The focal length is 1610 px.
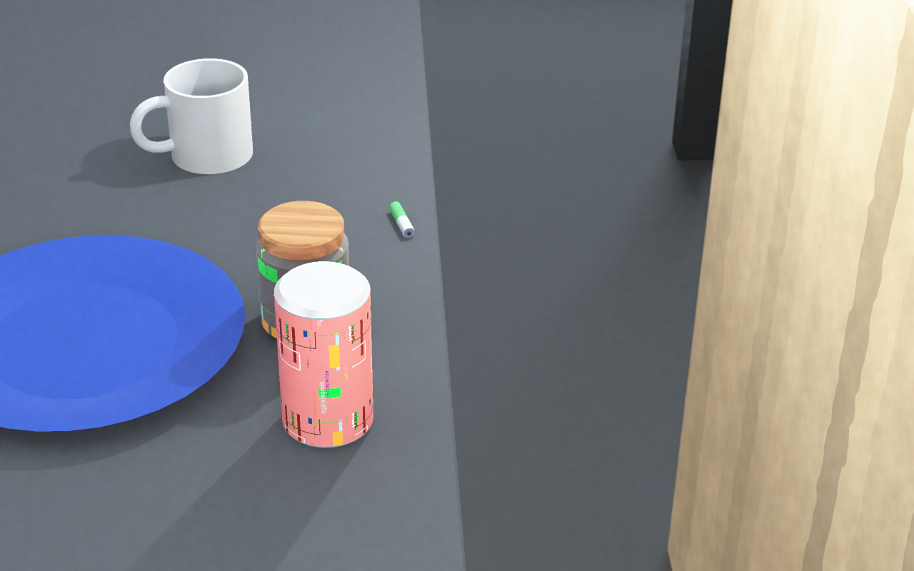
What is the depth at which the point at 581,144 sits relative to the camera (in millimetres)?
3262

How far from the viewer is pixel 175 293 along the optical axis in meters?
1.29

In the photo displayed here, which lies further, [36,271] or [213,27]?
[213,27]

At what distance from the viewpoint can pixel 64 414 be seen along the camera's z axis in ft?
3.81

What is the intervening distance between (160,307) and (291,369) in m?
0.21

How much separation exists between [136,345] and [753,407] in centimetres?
78.2

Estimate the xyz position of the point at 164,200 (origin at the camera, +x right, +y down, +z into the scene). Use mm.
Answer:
(-258, -75, 1422)

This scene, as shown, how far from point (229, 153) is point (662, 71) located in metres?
2.20

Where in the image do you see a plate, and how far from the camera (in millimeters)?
[108,330], 1258 millimeters

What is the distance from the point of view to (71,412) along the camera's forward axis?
3.819 ft

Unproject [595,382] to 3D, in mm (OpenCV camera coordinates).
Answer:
(227, 158, 2632)

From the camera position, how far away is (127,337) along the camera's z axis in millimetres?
1250

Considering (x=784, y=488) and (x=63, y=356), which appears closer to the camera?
(x=63, y=356)

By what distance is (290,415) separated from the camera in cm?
114.5

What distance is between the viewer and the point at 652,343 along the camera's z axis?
271.9cm

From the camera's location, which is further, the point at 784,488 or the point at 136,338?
the point at 784,488

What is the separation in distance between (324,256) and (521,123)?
2153mm

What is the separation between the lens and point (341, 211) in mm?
1410

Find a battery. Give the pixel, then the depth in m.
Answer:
[401,220], 1.381 m
